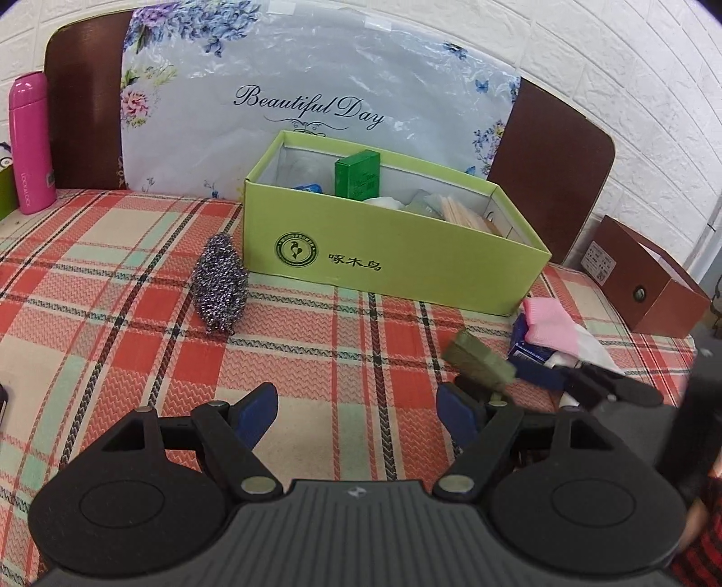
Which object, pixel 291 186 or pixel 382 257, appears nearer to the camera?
pixel 382 257

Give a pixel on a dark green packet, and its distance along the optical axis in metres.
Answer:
[356, 174], 0.335 metres

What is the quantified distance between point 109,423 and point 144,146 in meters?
0.344

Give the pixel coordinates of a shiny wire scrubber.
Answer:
(220, 285)

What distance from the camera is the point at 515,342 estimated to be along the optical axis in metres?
0.290

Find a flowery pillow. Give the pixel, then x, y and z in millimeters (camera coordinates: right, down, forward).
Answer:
(315, 81), at (-45, -248, 310)

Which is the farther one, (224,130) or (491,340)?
(224,130)

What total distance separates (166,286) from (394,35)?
345 mm

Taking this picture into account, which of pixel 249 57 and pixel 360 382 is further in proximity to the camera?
pixel 249 57

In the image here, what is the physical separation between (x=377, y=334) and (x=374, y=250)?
69mm

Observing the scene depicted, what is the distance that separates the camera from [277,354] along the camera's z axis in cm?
23.5

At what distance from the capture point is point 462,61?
11.70 inches

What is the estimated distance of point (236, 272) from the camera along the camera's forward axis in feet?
0.767

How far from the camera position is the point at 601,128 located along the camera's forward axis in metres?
0.341

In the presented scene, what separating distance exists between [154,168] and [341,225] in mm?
293

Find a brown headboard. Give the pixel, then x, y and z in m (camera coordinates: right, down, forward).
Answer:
(550, 171), at (0.276, -0.190, 0.391)

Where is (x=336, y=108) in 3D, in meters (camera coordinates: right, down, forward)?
(-0.022, -0.222, 0.333)

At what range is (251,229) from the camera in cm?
25.8

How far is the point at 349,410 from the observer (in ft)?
0.703

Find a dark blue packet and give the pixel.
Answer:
(536, 361)

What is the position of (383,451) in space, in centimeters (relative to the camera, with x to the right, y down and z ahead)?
(1.7, 9.2, 19.7)

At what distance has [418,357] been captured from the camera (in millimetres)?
264

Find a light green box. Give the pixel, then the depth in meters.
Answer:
(387,267), 0.287 meters
